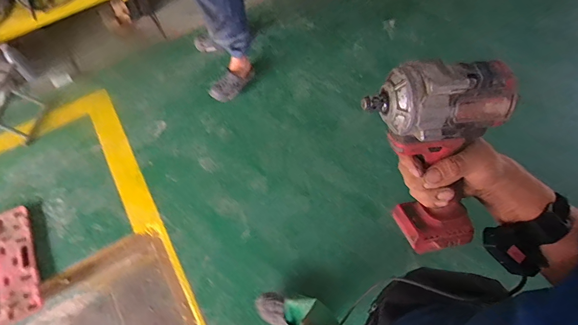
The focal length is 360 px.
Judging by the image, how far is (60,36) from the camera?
6.322ft

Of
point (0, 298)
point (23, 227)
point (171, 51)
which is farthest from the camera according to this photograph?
point (171, 51)

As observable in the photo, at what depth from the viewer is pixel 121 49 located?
2.106 m

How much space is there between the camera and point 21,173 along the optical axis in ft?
5.486

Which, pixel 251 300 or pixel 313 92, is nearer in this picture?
pixel 251 300

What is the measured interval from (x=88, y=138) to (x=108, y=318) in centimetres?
89.1

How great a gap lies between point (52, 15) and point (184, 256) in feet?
4.670

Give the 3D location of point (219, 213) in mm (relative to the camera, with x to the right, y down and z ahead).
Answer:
(-311, 227, 1586)

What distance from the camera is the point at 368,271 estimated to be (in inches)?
57.08

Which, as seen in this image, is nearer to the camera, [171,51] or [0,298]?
[0,298]

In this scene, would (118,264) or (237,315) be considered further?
(118,264)

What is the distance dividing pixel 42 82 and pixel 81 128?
0.377 meters

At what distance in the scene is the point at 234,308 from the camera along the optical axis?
1.420m

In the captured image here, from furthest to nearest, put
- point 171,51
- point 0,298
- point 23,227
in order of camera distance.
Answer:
point 171,51 > point 23,227 > point 0,298

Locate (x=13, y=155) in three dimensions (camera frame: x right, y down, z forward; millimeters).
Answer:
(-1330, -33, 1716)

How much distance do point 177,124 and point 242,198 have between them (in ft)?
1.706

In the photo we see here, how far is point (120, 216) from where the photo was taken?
1.590 meters

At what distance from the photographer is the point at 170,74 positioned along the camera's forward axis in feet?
6.272

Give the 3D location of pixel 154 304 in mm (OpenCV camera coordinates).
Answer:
(-609, 644, 1611)

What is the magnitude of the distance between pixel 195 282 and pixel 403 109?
135.7cm

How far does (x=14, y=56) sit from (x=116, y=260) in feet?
3.864

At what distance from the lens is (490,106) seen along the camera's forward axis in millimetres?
320

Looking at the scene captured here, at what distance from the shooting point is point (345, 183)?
1.640 m
